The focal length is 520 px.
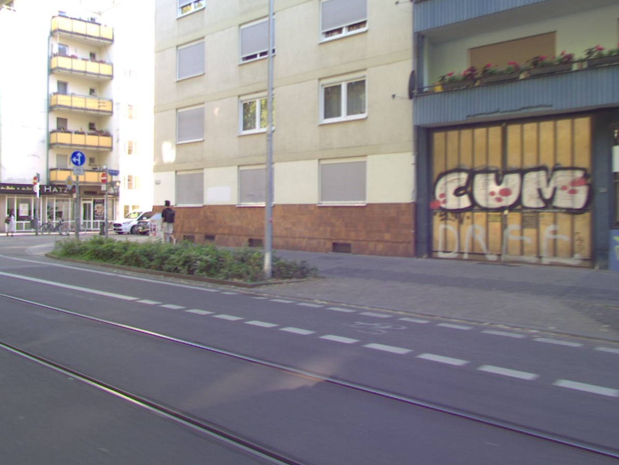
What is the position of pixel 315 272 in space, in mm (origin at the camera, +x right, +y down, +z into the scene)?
(129, 907, 12330)

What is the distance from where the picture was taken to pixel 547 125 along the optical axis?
13564mm

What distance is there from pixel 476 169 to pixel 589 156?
2.73m

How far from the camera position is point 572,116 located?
43.3 feet

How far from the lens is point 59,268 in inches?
589

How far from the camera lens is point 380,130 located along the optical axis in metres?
16.4

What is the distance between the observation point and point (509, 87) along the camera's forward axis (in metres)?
13.5

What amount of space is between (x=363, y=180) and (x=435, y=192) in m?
2.52

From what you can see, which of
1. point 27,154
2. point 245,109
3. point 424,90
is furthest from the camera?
point 27,154

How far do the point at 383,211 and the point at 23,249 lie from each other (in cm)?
1592

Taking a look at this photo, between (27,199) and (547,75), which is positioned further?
(27,199)

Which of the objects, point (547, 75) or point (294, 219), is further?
point (294, 219)

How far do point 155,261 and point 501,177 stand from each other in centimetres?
988

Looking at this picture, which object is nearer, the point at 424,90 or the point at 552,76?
the point at 552,76

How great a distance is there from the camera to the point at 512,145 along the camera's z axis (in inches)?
556

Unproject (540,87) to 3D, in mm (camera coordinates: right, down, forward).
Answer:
(5703, -3500, 13002)

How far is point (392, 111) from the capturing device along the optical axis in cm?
1606

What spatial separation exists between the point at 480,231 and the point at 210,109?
12.1 meters

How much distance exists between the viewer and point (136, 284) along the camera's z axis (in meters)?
11.7

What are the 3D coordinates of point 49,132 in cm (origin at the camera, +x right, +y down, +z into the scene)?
(-1957, -723, 3722)

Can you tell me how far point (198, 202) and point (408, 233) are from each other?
32.3 ft

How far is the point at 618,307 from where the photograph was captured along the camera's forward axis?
8.81 meters

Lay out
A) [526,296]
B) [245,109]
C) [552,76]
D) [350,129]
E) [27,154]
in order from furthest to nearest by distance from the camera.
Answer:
[27,154]
[245,109]
[350,129]
[552,76]
[526,296]
